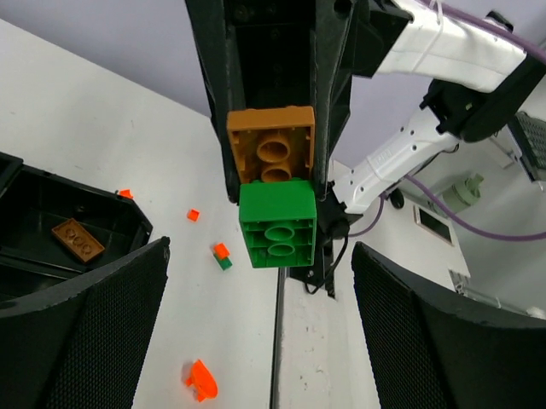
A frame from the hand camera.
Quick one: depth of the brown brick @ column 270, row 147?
0.137 m
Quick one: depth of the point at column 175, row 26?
0.654 m
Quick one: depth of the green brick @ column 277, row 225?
0.139 m
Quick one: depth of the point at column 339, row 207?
0.560 m
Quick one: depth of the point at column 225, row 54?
0.142 m
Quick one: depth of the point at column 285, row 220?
0.133 m
